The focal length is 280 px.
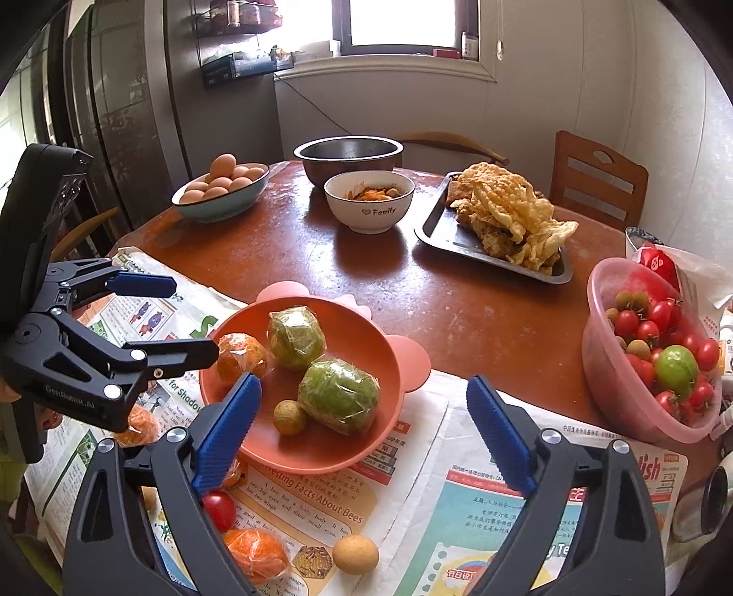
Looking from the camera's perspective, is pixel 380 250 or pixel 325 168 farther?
pixel 325 168

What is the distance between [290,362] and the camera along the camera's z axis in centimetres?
18.7

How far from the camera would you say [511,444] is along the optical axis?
73 mm

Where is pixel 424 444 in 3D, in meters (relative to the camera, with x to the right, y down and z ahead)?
(0.041, 0.095, 0.168)

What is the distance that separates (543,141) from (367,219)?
3.324 feet

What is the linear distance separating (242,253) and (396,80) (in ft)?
3.210

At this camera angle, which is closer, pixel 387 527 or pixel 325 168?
pixel 387 527

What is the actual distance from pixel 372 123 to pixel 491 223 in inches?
36.80

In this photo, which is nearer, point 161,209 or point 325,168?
point 325,168

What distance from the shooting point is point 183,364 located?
0.376ft

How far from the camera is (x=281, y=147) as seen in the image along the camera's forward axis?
110.6 cm

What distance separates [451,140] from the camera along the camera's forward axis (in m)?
0.919

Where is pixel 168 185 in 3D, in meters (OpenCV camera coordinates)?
(-0.600, -0.360, 0.658)

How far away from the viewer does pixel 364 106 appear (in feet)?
3.083

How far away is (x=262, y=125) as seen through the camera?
3.064 feet

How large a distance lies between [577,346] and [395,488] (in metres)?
0.217

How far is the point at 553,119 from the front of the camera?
0.726m

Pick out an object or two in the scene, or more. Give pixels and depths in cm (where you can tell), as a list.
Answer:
- egg bowl [220, 202]: 36.5 cm
- white food bowl [369, 216]: 31.0 cm
- orange eared bowl [367, 339]: 21.2 cm
- steel bowl [348, 156]
- wooden chair [600, 184]
- small brown fruit [290, 416]: 16.4 cm
